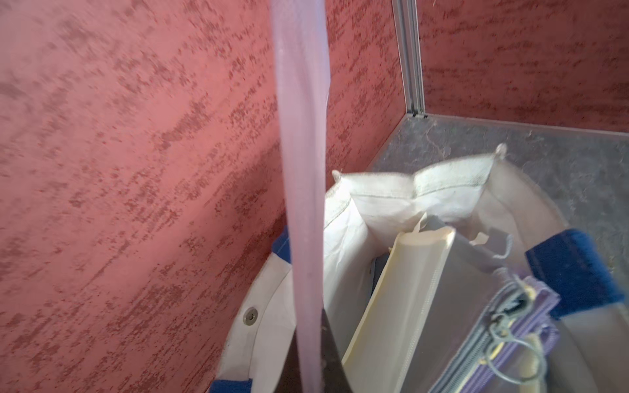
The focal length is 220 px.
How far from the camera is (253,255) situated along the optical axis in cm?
38.7

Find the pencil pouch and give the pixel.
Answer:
(302,169)

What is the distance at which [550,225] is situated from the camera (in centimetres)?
13.9

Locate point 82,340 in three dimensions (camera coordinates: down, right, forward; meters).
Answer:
(0.156, -0.263, 0.252)

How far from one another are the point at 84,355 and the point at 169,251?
14.0 cm

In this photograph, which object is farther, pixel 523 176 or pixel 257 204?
pixel 257 204

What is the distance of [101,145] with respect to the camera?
212mm

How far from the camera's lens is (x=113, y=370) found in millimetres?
288

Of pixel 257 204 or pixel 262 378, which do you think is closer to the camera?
pixel 262 378

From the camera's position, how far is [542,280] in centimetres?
13.8

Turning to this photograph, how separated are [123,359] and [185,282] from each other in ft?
0.371

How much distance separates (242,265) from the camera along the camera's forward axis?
1.241 ft

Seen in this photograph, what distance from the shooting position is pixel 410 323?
0.520 feet

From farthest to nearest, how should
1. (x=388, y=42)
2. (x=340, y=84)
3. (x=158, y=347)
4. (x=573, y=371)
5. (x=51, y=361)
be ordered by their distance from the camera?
(x=388, y=42), (x=340, y=84), (x=158, y=347), (x=51, y=361), (x=573, y=371)

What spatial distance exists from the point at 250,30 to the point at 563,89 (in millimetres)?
541

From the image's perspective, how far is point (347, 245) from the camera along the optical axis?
0.261m

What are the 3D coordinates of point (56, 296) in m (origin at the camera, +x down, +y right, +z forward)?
(0.097, -0.260, 0.224)

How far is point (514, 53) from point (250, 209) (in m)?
0.538
